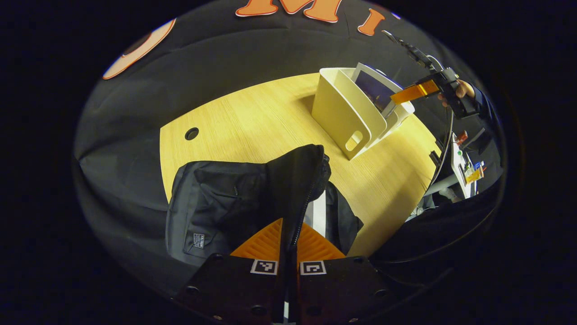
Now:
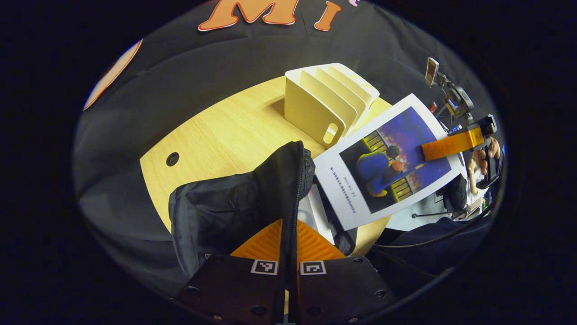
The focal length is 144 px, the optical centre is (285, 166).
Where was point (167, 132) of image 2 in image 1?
[192, 108]
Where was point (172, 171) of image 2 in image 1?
[188, 145]
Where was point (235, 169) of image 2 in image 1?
[249, 156]
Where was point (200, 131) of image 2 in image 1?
[225, 112]
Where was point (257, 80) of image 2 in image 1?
[293, 72]
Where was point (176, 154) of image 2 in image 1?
[196, 129]
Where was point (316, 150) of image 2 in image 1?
[335, 156]
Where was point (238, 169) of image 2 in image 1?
[252, 157]
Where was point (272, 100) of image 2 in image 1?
[303, 95]
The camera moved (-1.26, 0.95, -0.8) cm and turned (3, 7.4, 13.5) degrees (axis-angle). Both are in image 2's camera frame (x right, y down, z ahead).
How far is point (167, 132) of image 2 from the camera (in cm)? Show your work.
In image 1: (192, 108)
Lens distortion: too large to triangulate
Estimated depth ≈ 40.1 cm
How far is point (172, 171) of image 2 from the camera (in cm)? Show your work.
In image 1: (188, 145)
Lens distortion: too large to triangulate
Estimated depth ≈ 34.5 cm
